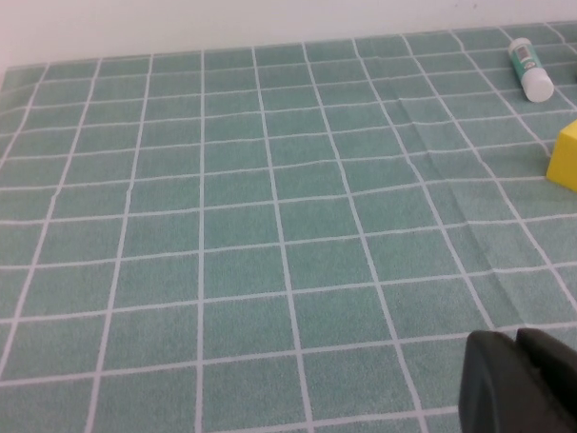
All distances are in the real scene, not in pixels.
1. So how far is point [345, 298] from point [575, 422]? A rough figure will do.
The estimated distance from point [575, 422] to point [345, 298] is 23 cm.
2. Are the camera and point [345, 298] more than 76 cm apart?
No
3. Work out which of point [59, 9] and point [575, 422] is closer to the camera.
Comparing how far point [59, 9] and point [575, 422] are from the camera, the nearer is point [575, 422].
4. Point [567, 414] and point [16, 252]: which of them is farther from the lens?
As for point [567, 414] and point [16, 252], the farther away is point [16, 252].
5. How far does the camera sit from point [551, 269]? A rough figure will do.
The depth of point [551, 269] is 33 cm.
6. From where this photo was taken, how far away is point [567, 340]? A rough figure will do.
The camera is separated from point [567, 340] by 29 cm.
